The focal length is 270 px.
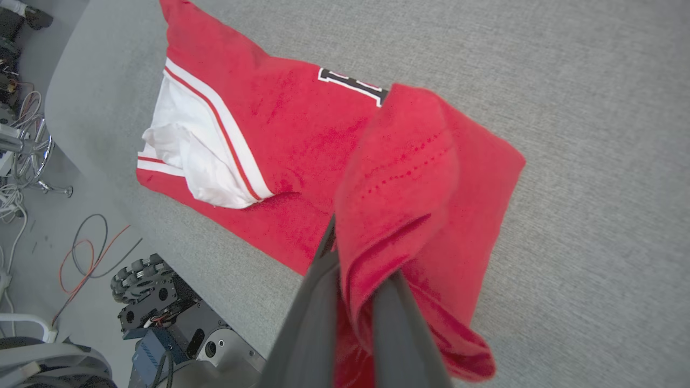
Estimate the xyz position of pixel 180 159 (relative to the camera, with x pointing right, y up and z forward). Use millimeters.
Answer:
(-148, 31, 239)

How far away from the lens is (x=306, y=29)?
0.731 ft

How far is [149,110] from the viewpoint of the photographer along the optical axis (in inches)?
11.32

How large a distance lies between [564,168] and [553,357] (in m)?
0.107

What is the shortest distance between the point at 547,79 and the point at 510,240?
0.337 feet

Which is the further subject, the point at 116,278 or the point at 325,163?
the point at 116,278

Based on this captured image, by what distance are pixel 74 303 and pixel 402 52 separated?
47.35 inches

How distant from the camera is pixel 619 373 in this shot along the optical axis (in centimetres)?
13.1

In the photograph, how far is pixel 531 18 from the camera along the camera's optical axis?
0.168 m

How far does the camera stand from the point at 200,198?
20.8cm

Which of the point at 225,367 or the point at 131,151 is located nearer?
the point at 131,151

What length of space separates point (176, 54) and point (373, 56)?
0.172 meters

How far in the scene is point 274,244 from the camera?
208 millimetres

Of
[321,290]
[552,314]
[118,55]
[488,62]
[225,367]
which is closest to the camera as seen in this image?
[321,290]

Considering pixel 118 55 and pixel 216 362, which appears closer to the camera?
pixel 118 55

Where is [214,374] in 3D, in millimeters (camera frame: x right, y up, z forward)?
(-192, -271, 388)

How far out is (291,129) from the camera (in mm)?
199

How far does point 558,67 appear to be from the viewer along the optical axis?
158 mm

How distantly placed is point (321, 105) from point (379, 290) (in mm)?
157

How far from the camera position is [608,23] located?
153 millimetres

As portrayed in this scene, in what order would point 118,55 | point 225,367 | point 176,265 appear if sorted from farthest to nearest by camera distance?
1. point 225,367
2. point 118,55
3. point 176,265

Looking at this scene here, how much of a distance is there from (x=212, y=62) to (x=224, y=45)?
1.7cm

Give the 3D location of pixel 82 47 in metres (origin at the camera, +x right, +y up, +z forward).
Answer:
(-0.386, 0.218, 0.369)
